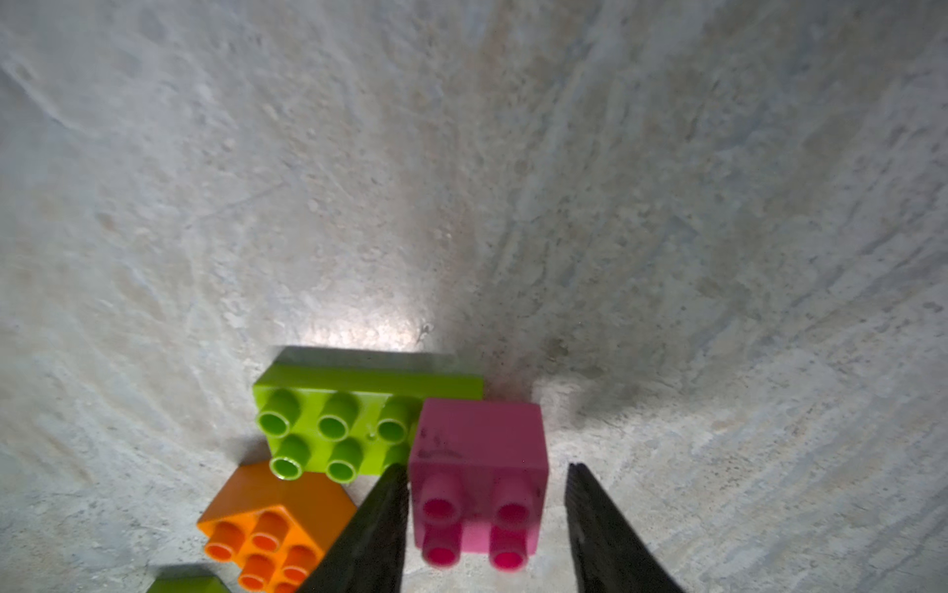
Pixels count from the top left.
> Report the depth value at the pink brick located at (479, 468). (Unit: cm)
I'd say 7.4 centimetres.
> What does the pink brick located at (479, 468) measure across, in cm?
It measures about 3.1 centimetres.
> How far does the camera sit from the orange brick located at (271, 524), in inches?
The camera is 3.9 inches from the orange brick located at (271, 524).
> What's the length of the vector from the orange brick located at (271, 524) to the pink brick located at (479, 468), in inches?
About 2.8 inches.
